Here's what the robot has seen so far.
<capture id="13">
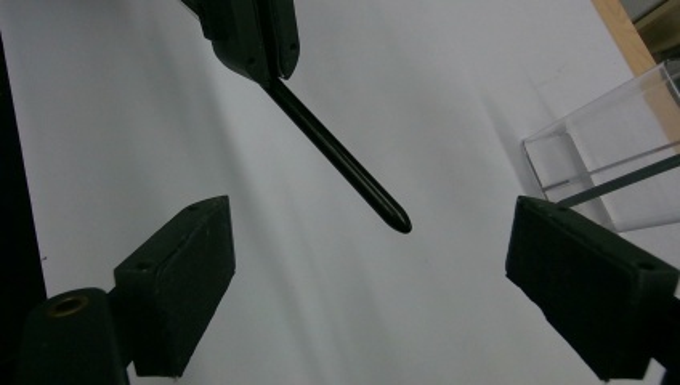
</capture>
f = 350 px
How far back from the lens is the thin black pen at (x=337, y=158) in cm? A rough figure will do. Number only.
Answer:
12
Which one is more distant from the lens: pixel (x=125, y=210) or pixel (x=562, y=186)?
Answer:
pixel (x=562, y=186)
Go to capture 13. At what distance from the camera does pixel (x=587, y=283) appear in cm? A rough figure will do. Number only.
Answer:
7
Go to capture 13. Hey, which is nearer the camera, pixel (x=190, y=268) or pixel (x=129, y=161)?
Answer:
pixel (x=190, y=268)
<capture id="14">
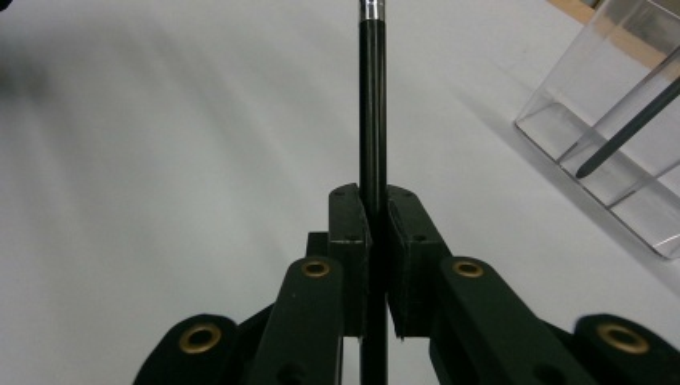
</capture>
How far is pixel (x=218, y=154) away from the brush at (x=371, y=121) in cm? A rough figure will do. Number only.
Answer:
15
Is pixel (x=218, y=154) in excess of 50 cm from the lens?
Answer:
no
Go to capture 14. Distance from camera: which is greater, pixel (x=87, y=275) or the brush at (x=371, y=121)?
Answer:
pixel (x=87, y=275)
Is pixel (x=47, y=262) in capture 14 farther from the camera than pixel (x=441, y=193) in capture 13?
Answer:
no
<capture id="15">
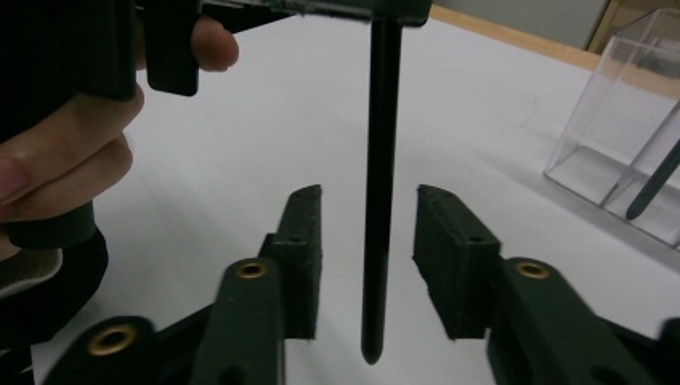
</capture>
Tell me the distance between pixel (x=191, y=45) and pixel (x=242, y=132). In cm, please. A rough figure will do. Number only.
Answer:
18
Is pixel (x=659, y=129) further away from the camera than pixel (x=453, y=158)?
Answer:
no
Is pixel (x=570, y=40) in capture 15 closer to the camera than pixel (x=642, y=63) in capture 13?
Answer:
no
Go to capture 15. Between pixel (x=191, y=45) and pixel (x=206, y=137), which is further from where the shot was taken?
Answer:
pixel (x=206, y=137)
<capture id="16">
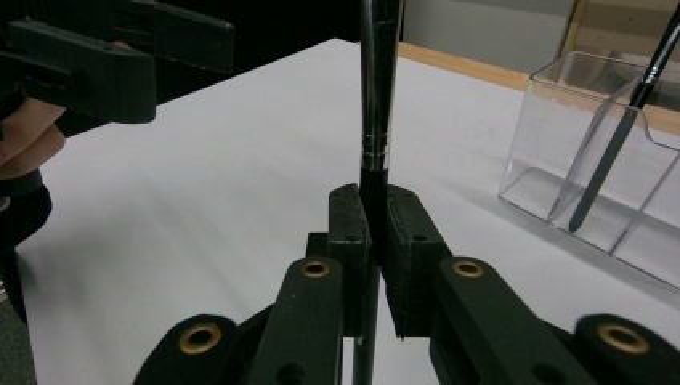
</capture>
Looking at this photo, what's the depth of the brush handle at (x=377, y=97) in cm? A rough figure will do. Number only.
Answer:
7
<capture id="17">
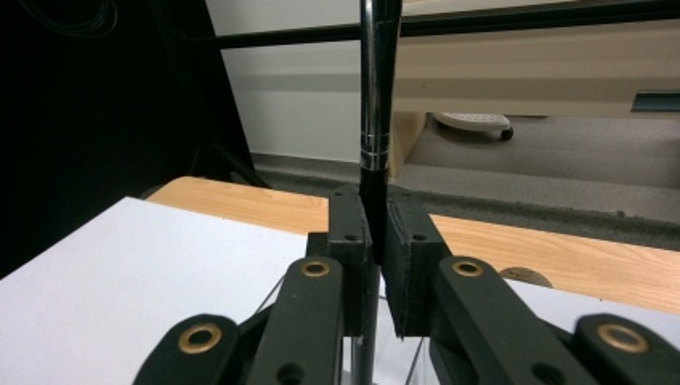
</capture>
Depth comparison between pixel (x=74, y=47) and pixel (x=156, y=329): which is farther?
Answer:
pixel (x=74, y=47)
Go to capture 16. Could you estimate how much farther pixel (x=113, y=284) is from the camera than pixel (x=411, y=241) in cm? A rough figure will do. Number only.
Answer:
18
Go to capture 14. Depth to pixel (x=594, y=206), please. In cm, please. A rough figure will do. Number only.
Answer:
22
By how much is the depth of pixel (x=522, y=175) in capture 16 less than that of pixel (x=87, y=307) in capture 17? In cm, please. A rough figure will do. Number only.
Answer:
10
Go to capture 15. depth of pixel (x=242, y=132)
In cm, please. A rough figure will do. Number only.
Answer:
31
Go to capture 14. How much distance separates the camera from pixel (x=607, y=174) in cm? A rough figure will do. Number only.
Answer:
21
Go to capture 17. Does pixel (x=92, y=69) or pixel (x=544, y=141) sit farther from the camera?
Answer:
pixel (x=544, y=141)
